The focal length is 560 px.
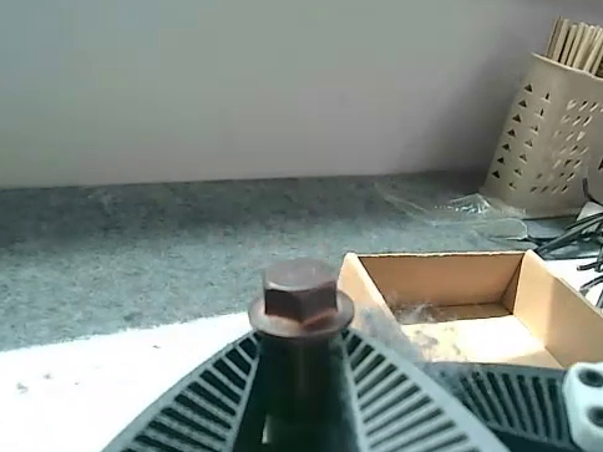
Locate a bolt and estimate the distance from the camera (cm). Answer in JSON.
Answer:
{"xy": [300, 295], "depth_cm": 10.7}

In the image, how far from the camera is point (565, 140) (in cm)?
57.6

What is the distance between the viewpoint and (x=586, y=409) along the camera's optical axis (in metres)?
0.11

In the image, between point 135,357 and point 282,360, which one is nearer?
point 282,360

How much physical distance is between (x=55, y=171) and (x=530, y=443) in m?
0.43

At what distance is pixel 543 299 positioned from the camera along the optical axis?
1.291 feet

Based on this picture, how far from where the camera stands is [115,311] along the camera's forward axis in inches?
13.67

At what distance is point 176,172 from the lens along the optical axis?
510mm

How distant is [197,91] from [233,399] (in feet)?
1.35

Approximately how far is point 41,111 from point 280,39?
0.20 metres

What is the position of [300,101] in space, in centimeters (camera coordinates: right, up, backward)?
(0.0, 11.6, -53.0)

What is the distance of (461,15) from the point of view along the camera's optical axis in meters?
0.56

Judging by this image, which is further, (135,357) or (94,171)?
(94,171)

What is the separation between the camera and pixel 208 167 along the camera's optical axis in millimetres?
522

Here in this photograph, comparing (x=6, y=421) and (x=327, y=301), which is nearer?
(x=327, y=301)

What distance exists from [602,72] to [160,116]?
0.46 metres

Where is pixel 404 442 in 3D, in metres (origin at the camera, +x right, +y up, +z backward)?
(0.016, -0.033, -0.083)

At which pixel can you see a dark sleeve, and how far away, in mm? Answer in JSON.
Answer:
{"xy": [300, 410], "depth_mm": 116}

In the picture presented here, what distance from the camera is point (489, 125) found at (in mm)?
660
